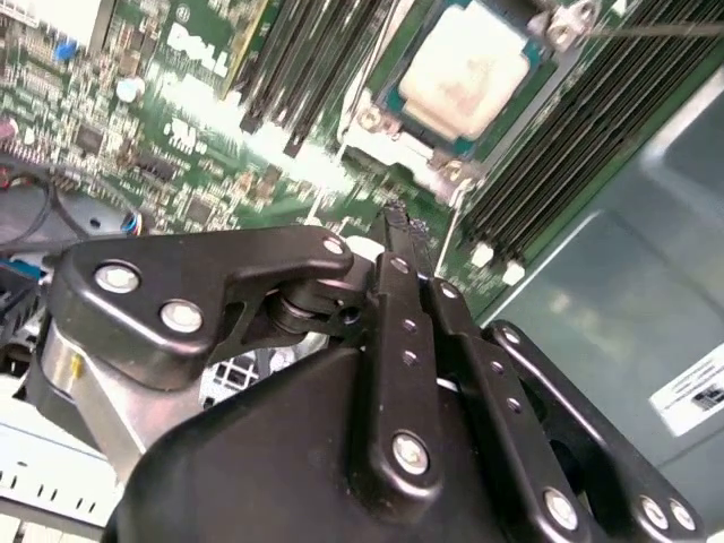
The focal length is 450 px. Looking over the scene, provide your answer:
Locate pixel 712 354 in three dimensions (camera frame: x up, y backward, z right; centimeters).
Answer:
(-2.7, -14.0, 11.1)

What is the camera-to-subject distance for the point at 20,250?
219 millimetres

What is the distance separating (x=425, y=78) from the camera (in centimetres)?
18.5

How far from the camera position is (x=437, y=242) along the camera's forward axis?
0.24 m

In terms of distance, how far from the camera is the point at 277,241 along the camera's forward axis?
4.08 inches

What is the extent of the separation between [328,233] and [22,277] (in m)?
0.16

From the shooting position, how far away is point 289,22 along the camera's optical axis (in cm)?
17.9

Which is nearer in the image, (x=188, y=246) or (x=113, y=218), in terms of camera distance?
(x=188, y=246)

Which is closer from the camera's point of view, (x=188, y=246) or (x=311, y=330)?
(x=188, y=246)

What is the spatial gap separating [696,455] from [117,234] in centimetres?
27.5

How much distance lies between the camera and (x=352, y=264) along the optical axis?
0.12 m

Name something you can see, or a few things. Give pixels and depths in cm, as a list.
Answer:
- cpu [466, 70]: 18.4 cm

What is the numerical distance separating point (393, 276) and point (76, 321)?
0.07 m

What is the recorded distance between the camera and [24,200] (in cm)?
22.2

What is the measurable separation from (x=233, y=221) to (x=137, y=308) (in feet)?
0.56

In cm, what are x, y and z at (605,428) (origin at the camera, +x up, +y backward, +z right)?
(-3.6, -9.9, 5.5)

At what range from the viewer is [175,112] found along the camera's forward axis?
20.2 centimetres

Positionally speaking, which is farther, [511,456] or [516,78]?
[516,78]
